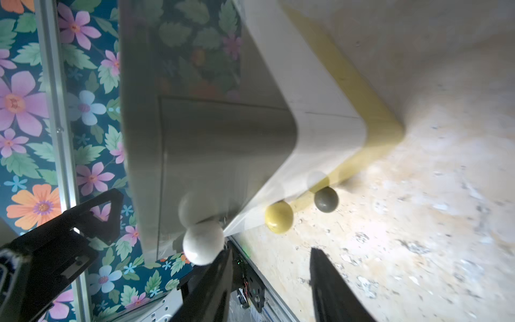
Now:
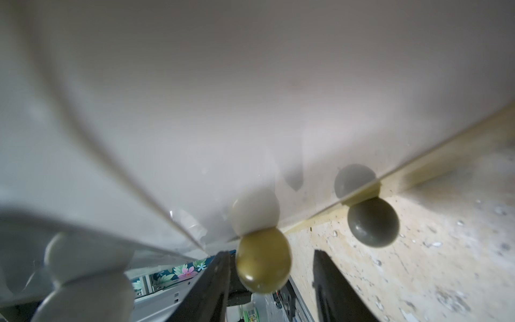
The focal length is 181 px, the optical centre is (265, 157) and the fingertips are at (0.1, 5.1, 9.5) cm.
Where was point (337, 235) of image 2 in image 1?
[301, 222]
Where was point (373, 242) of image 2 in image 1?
[327, 210]
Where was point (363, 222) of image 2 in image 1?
[323, 198]
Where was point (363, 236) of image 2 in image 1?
[323, 207]
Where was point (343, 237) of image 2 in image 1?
[306, 221]
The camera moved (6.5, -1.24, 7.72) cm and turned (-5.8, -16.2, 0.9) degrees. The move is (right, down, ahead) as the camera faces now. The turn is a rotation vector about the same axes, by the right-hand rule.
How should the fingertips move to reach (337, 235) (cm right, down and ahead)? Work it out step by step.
In image 1: (301, 222)
Lens distortion: small
Corrected for the turn = (301, 222) rotated by (5.8, 16.2, -0.9) degrees = (358, 206)
Parallax in y = 206 − 235 = -29 px
Pixels from centre = 206 − 157 = 49 px
Depth = (focal length × move down − pixels from centre × move ahead) / parallax = (181 × (-1.24) − 49 × 7.72) / (-29) = (-224.44 − 378.28) / (-29) = -602.72 / (-29) = 20.8 cm
Right of the camera ≈ 8.3 cm
Down from the camera ≈ 8.4 cm
From the fingertips = (right, down, depth) − fingertips = (8.3, 8.4, 20.8) − (0.1, 5.1, 9.5) = (8.2, 3.3, 11.3) cm
Is that point where the fingertips would close? no
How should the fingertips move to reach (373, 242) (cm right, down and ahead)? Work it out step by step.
In image 1: (327, 210)
Lens distortion: small
Corrected for the turn = (327, 210) rotated by (5.8, 16.2, -0.9) degrees = (390, 196)
Parallax in y = 196 − 242 = -46 px
Pixels from centre = 196 − 157 = 39 px
Depth = (focal length × move down − pixels from centre × move ahead) / parallax = (181 × (-1.24) − 39 × 7.72) / (-46) = (-224.44 − 301.08) / (-46) = -525.52 / (-46) = 11.4 cm
Right of the camera ≈ 6.8 cm
Down from the camera ≈ 5.0 cm
From the fingertips = (right, down, depth) − fingertips = (6.8, 5.0, 11.4) − (0.1, 5.1, 9.5) = (6.7, -0.1, 1.9) cm
Is that point where the fingertips would close? no
